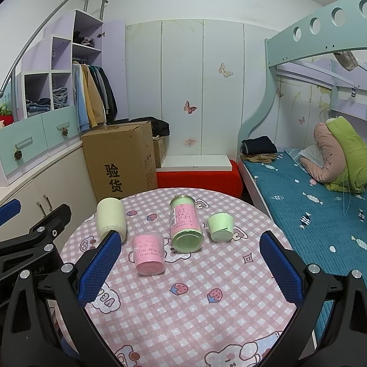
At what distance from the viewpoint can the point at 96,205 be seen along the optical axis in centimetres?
128.2

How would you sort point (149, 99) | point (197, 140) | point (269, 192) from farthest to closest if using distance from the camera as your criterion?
point (197, 140)
point (149, 99)
point (269, 192)

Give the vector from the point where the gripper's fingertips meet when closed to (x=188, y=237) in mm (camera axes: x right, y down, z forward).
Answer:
(4, 70, 205)

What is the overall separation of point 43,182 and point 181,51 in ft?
5.08

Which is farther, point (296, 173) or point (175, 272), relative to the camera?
point (296, 173)

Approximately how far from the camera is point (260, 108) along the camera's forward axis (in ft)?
4.84

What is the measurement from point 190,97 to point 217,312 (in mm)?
1655

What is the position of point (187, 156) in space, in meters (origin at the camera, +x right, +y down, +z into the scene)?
(0.041, -0.282, 1.772)

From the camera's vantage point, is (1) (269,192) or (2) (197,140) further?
(2) (197,140)

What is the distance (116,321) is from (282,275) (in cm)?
28.8

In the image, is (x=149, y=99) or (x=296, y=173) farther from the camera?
(x=149, y=99)

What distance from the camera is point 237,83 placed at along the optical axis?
1408 millimetres

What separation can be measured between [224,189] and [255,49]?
1430 millimetres

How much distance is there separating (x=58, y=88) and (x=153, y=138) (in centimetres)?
93.1

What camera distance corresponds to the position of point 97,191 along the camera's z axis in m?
1.24

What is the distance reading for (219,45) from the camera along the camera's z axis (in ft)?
4.06

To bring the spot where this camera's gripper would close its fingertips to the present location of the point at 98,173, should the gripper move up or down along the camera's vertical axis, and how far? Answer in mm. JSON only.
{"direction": "up", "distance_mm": 111}

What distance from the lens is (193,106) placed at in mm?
1561

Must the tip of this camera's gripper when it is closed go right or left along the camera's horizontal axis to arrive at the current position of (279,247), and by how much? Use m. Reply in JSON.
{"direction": "right", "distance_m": 0.049}

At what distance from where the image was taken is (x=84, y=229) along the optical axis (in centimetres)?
42.4

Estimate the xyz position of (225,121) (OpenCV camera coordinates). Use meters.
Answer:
(0.409, -0.613, 1.604)

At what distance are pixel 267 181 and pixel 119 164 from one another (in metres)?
1.05

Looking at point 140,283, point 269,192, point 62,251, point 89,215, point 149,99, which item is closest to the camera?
point 140,283

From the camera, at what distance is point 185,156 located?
1.76m

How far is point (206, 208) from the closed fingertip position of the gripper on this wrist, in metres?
0.37

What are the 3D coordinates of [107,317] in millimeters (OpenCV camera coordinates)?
(-137, 235, 216)

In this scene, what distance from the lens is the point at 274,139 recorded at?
162.5cm
